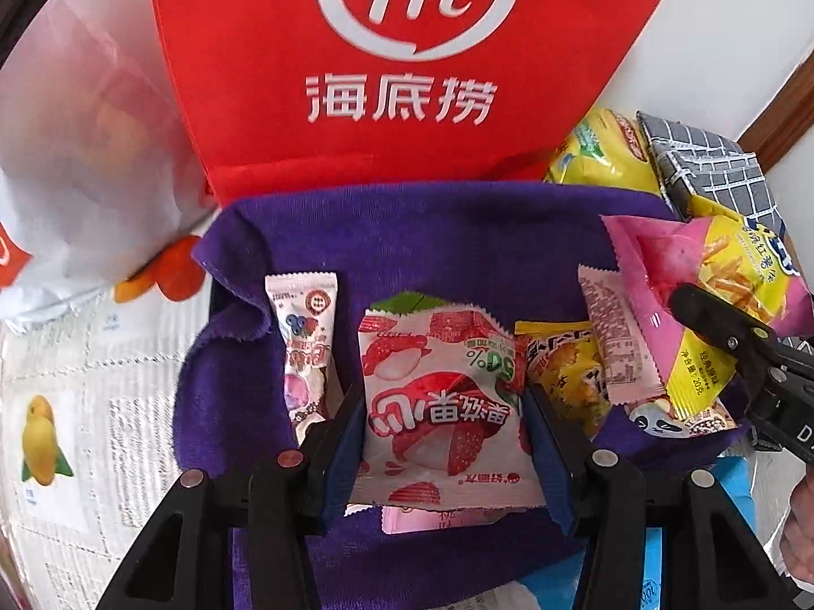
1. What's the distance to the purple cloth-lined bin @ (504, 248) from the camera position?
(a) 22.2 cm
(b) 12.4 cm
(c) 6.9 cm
a
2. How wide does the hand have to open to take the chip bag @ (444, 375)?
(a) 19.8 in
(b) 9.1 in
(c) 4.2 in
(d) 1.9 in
d
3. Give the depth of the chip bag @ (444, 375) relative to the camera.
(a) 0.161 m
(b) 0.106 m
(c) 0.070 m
b
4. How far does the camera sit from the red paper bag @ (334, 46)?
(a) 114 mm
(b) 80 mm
a
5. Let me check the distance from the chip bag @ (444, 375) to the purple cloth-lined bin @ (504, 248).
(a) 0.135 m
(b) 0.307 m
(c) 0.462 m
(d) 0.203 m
a
